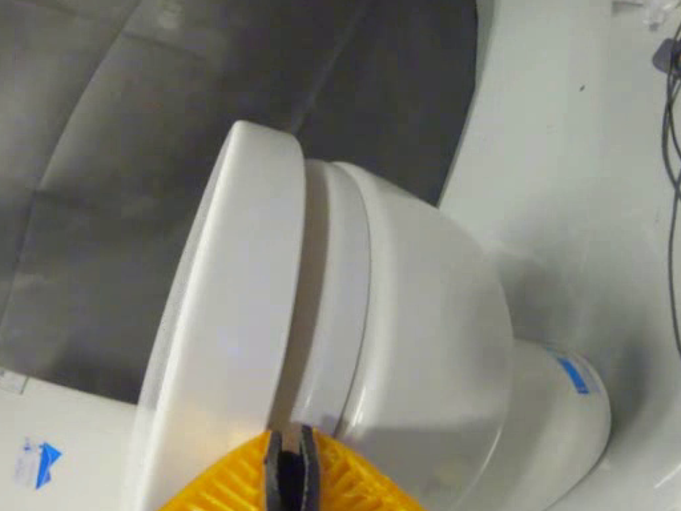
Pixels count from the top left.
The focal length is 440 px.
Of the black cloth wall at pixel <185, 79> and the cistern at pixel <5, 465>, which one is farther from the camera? The black cloth wall.
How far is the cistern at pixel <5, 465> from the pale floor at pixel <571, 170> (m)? Around 0.807m.
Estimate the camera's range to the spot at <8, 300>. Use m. Around 0.595m.
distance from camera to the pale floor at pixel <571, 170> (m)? Around 0.532m.
